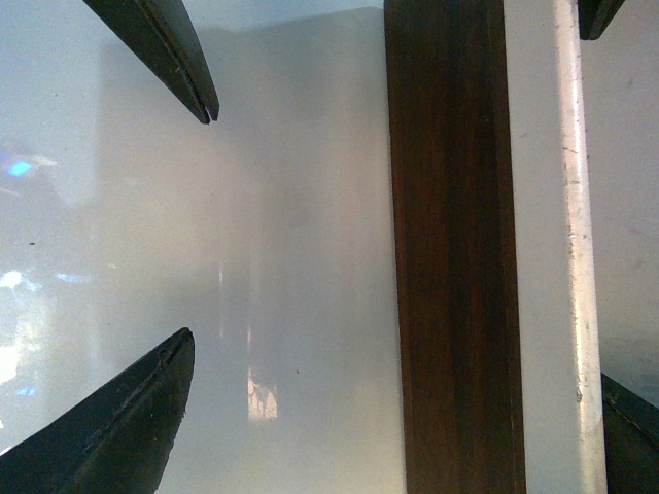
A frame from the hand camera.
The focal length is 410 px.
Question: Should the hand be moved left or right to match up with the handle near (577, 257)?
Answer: That's right.

